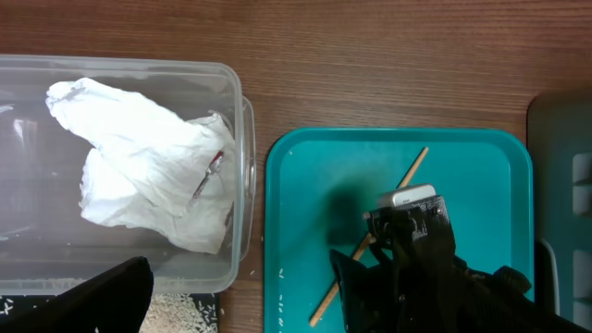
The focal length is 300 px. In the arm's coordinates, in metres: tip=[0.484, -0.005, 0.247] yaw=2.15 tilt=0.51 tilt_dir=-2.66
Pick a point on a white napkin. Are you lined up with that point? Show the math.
White napkin: at (153, 153)
Where the gripper would land: (284, 207)
Gap right in the picture ≈ -0.130 m
Gap up in the picture ≈ 0.055 m
Picture right, in the arm's axes = (cos(yaw), sin(yaw)) = (cos(2.15), sin(2.15)) = (-0.547, 0.837)
Picture up, in the arm's axes = (-sin(yaw), cos(yaw)) = (-0.837, -0.547)
Move = gap right × picture right + gap up × picture up = -0.130 × (-0.547, 0.837) + 0.055 × (-0.837, -0.547) = (0.025, -0.139) m
New position = tip + move = (0.484, -0.005) + (0.025, -0.139) = (0.509, -0.144) m
Distance to move = √(0.025² + (-0.139)²) = 0.141 m
Lined up (within 0.02 m)? 0.141 ≥ 0.02, so no
